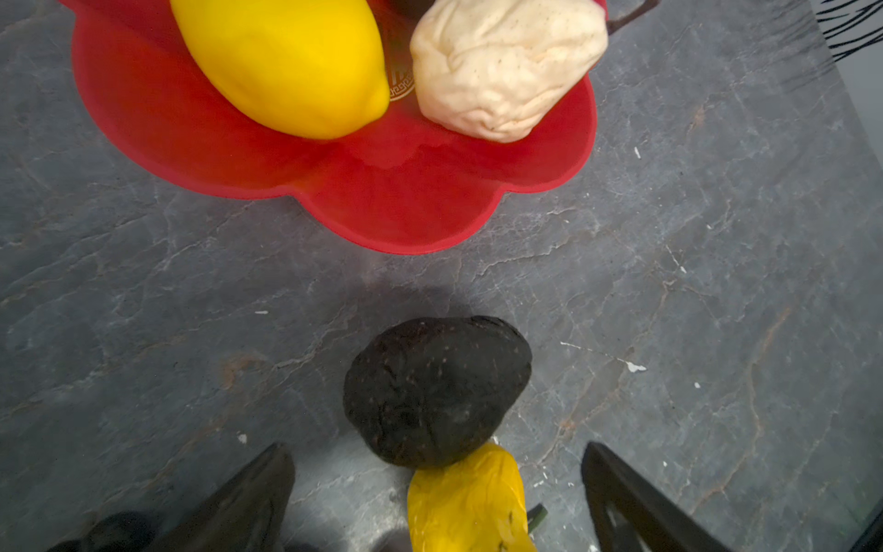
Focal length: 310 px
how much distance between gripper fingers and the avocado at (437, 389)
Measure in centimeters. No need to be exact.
2 cm
